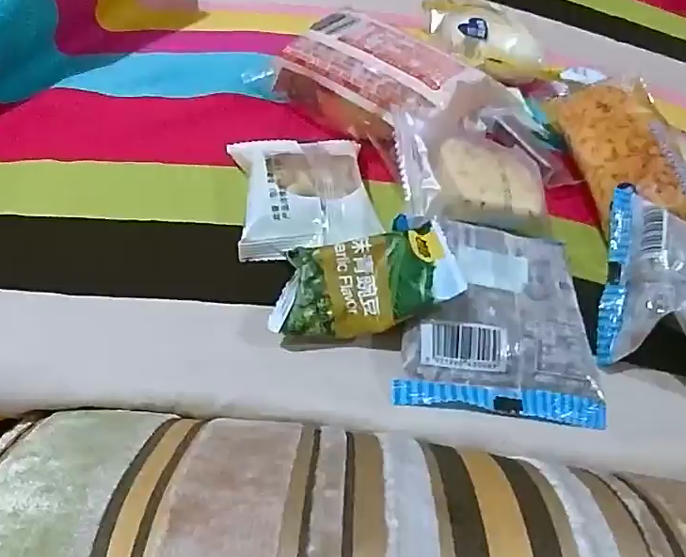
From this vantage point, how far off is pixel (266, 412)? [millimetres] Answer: 189 millimetres.
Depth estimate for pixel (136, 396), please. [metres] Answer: 0.188 metres.
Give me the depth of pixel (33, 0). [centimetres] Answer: 29.2 centimetres.
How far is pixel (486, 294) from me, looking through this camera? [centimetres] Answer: 20.9 centimetres.
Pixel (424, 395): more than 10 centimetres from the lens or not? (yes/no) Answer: Yes.
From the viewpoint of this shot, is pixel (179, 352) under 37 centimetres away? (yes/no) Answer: Yes.
